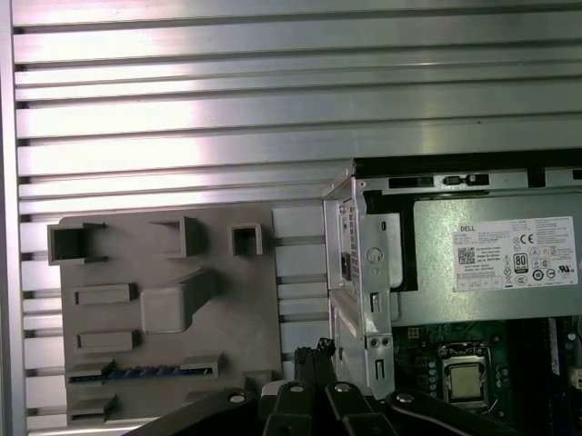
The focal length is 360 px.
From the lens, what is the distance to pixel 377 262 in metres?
0.205

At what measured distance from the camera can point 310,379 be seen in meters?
0.134

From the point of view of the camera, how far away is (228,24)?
0.382 metres

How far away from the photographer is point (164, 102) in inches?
14.86

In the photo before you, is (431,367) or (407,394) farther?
(431,367)

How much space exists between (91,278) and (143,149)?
0.467 feet

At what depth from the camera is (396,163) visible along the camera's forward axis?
20.8 cm

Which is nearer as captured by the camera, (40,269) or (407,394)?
(407,394)

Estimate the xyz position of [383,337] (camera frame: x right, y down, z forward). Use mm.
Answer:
(52, 66, 204)

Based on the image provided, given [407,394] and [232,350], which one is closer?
[407,394]

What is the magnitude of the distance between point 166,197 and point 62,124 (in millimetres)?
136

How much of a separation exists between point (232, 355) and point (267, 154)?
8.25 inches

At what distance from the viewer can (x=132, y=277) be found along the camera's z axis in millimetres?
364

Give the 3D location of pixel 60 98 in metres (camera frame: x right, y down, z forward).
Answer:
(-0.244, -0.131, 0.376)

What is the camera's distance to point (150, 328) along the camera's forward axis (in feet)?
0.741

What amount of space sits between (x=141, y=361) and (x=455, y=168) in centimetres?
33.8

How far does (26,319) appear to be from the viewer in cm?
36.7

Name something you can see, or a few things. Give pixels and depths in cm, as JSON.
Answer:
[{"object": "grey tray", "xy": [228, 301], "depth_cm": 36.6}]
